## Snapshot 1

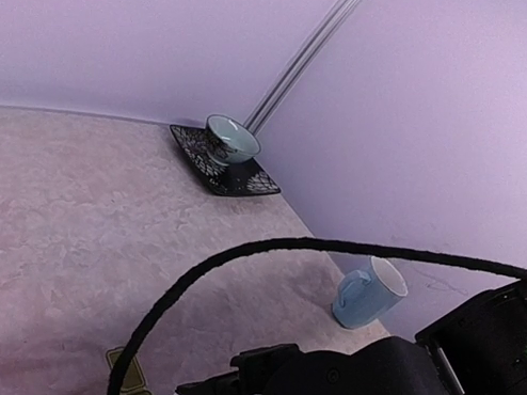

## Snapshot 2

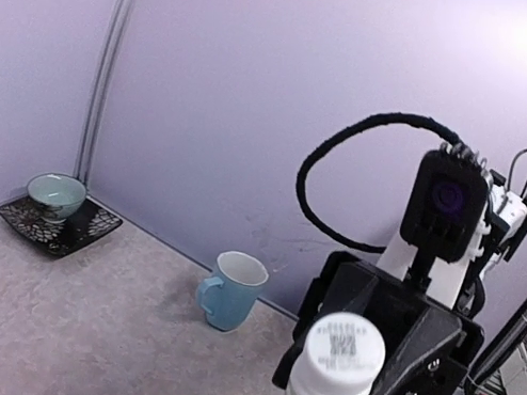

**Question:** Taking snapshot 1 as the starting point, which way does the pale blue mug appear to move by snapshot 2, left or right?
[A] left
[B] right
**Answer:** [A]

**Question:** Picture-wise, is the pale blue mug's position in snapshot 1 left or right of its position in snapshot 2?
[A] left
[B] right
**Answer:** [B]

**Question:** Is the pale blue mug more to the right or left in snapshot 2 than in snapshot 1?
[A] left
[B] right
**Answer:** [A]

